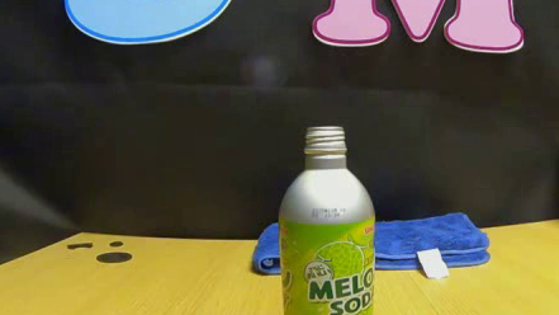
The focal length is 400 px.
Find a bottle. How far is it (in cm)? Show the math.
Pixel: (326, 211)
Opposite edges: (280, 254), (374, 254)
Size in pixels = 374 - 280 = 94 px
True size: about 6.0 cm
Distance from the camera = focal length * true size / size in pixels = 400 * 6.0 / 94 = 25.5 cm
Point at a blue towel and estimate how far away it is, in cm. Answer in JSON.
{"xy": [445, 234], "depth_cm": 59.2}
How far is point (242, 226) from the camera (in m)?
0.642
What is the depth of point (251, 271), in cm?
52.1
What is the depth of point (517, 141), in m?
0.664
